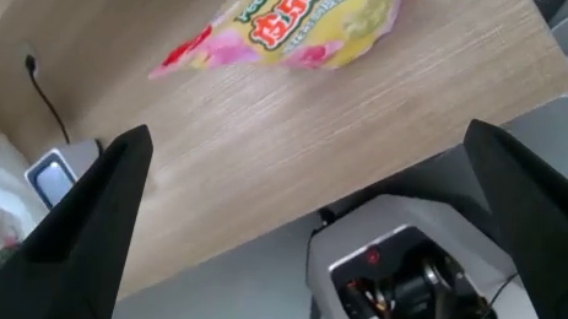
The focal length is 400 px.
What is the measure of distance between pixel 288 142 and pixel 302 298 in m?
1.024

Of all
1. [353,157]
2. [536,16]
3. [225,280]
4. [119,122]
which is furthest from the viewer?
[225,280]

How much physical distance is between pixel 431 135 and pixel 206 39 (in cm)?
23.7

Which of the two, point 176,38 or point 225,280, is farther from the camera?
point 225,280

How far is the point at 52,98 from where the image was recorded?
23.42 inches

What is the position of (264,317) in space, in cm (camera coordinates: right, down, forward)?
(-7.1, 56.3, 142.8)

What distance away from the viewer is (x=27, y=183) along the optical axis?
2.024ft

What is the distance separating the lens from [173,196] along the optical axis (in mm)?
536

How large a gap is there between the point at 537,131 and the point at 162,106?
0.993 metres

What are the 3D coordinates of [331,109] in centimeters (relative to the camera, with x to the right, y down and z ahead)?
(5.0, -5.2, 42.4)

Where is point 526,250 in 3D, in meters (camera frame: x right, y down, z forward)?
(0.056, 0.021, 0.093)

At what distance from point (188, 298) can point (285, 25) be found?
147.7 cm

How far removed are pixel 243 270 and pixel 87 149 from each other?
0.972m

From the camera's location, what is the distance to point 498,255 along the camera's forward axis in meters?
0.911

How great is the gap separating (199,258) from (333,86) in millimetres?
295

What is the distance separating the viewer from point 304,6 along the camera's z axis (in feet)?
0.924

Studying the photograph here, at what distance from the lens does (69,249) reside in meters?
0.082

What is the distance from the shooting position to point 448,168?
114.3 cm

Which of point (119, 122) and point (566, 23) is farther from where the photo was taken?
point (566, 23)

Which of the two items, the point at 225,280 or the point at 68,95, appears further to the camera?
the point at 225,280

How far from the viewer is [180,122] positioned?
0.506 meters

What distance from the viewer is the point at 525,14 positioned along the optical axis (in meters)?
0.340

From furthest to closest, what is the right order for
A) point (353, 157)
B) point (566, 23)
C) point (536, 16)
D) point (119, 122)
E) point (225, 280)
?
point (225, 280) → point (566, 23) → point (119, 122) → point (353, 157) → point (536, 16)
